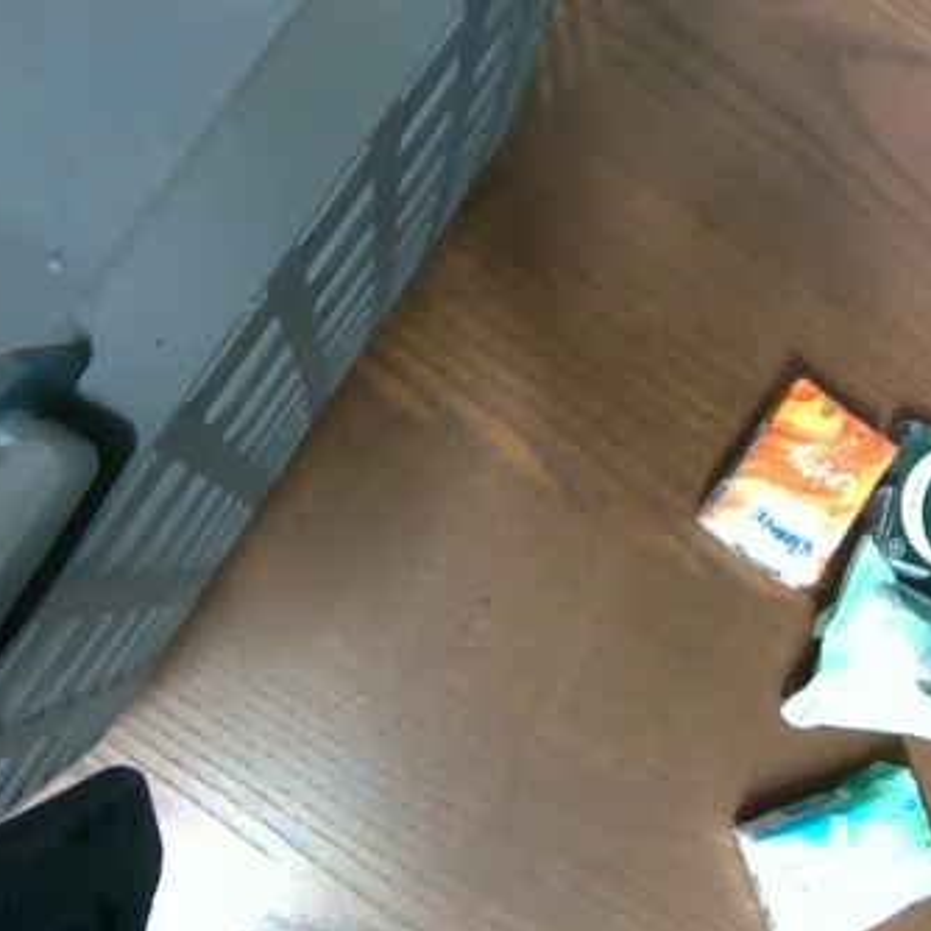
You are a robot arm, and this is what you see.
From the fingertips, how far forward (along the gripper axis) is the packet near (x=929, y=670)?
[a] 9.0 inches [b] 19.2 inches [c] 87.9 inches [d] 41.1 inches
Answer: a
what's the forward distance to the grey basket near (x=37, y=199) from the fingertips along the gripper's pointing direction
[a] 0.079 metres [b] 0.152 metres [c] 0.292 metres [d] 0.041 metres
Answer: c
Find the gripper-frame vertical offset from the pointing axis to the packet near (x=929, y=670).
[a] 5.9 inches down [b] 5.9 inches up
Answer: a
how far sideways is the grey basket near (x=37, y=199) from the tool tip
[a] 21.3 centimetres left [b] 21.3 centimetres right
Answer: a
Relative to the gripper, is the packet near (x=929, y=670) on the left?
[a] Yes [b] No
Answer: b
